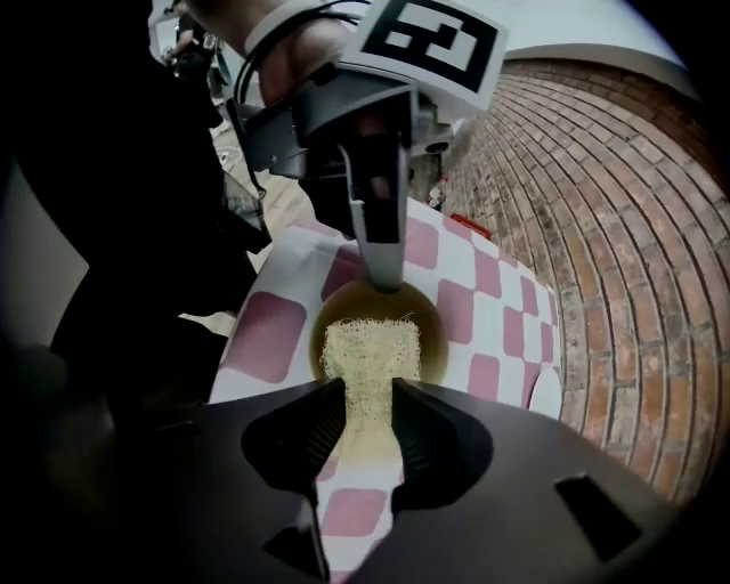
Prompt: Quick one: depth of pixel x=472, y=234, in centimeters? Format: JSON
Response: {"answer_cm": 29.5}

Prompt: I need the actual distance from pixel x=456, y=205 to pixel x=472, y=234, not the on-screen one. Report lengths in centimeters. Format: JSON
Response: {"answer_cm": 107.4}

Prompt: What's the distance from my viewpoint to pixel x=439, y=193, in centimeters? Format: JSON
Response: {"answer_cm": 133.9}

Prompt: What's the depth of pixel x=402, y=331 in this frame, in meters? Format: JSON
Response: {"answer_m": 0.126}

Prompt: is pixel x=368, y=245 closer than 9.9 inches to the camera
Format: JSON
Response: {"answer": true}

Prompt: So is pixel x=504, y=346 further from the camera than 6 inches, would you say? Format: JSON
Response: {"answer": true}

